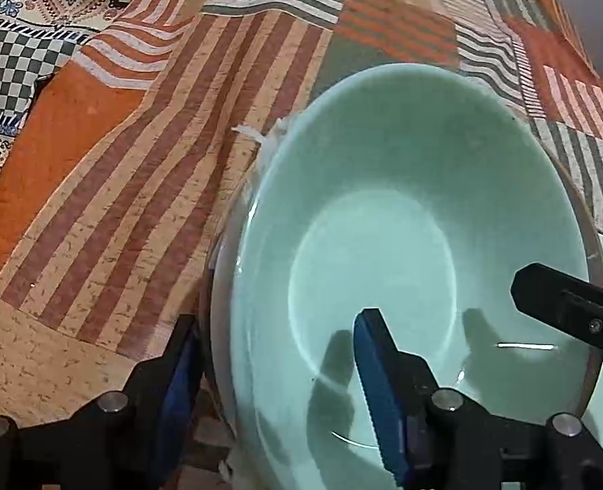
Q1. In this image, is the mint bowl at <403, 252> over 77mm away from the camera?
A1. yes

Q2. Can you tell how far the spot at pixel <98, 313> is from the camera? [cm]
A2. ~17.2cm

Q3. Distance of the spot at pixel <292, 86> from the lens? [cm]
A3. ~26.4cm

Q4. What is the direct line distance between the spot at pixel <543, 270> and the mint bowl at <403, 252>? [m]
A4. ~0.052m

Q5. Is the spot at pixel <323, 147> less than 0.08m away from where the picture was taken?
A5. no

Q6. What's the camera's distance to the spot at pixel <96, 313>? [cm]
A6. ~17.2cm

